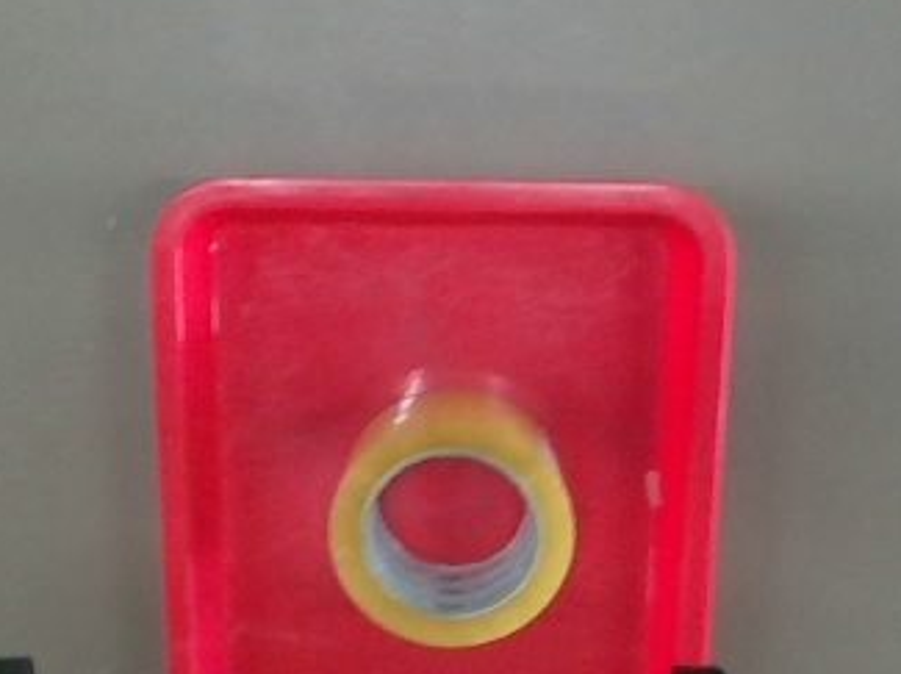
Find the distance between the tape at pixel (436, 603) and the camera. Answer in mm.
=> 508
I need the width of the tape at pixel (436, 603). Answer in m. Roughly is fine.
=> 0.11
